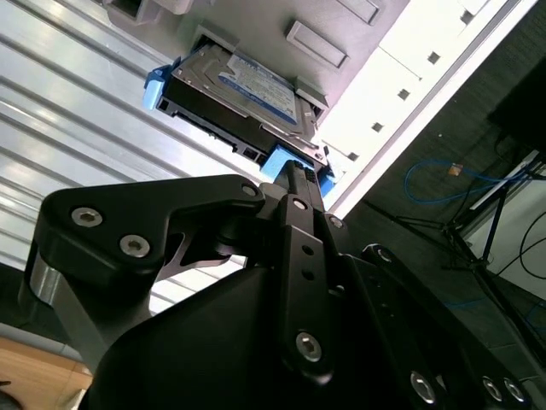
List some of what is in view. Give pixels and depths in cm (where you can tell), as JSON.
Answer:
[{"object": "blue cable", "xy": [484, 178]}, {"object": "disk", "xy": [235, 90], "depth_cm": 20.5}]

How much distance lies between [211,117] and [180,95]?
0.064 feet

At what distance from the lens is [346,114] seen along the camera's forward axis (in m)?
0.341

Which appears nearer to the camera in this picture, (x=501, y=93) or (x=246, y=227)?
(x=246, y=227)

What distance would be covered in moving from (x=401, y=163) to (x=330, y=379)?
1.264 m

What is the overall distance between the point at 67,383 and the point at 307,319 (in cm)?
97.6

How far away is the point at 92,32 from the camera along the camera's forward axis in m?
0.304

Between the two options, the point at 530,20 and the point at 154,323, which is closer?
the point at 154,323

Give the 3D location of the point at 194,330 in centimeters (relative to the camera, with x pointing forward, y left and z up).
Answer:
(6.5, 1.5, -2.5)

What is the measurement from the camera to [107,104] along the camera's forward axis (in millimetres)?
338

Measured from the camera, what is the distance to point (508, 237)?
1.264 meters

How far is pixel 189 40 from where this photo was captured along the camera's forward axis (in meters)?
0.300

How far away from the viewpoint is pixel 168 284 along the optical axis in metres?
0.468

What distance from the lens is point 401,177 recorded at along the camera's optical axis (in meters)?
1.258

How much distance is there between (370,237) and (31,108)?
1270 millimetres

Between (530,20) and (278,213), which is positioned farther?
(530,20)

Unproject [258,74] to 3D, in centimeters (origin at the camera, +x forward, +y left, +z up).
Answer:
(27.0, 1.1, 10.3)

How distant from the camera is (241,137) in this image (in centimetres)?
19.3
